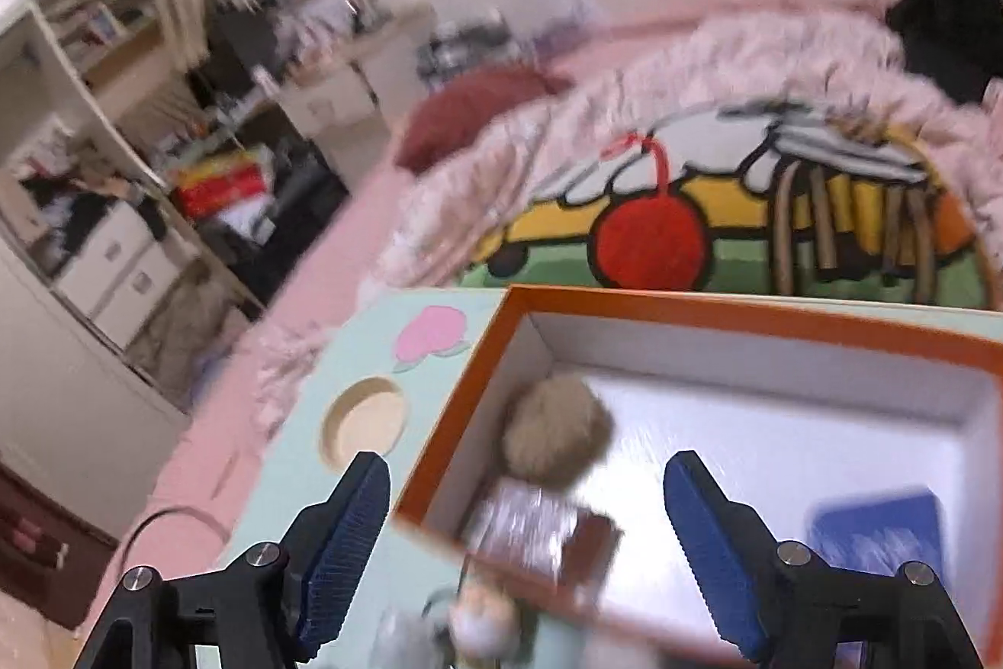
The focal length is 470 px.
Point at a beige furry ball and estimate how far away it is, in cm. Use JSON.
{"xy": [556, 431], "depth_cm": 23.2}
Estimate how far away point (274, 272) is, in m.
1.46
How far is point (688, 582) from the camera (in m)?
0.18
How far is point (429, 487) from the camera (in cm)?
21.0
